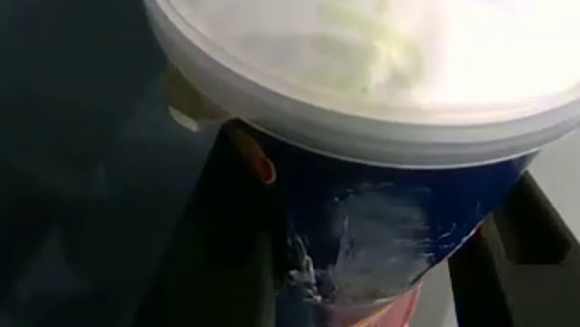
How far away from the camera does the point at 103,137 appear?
27.5 centimetres

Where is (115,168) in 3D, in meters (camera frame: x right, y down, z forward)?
(-0.081, 0.002, 0.268)

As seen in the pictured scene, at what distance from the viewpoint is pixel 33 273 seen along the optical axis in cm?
24.5

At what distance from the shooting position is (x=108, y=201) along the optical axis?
261 mm

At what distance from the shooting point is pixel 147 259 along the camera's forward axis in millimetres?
251

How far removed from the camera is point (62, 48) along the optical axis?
0.973ft

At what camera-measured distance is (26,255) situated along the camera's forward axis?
0.248 meters

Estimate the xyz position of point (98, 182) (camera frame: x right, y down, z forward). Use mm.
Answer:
(-88, 9, 265)

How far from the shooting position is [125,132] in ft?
0.908

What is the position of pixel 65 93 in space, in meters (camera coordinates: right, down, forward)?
(-0.111, -0.035, 0.285)

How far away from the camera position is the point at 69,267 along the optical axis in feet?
0.813

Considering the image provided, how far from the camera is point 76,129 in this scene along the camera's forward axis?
0.276 metres
